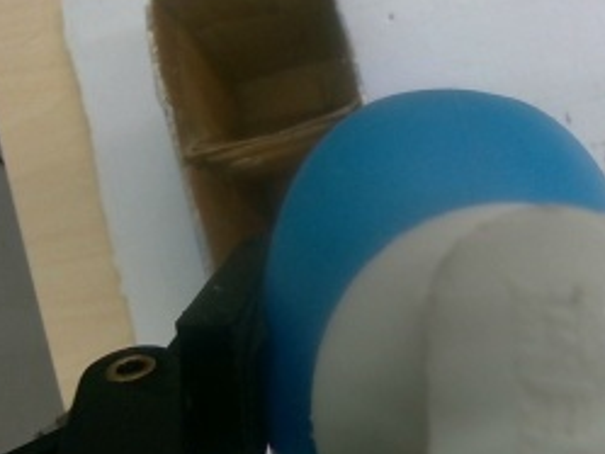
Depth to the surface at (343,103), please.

around 44 cm

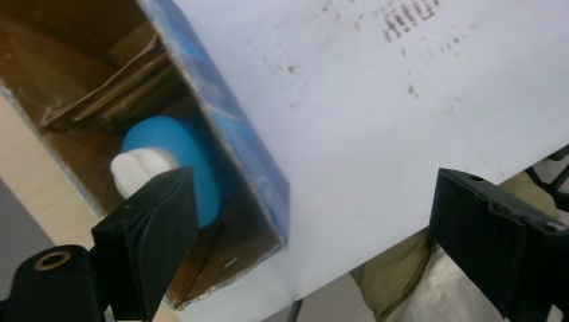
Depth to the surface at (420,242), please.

around 51 cm

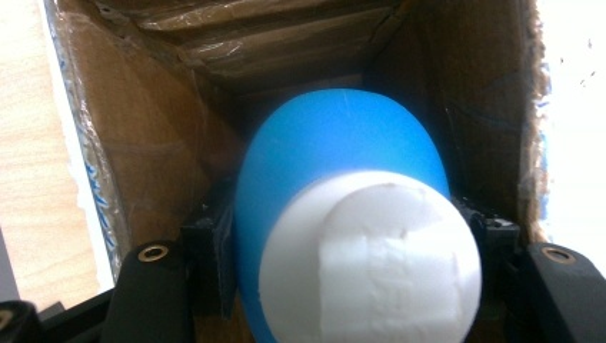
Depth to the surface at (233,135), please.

around 18 cm

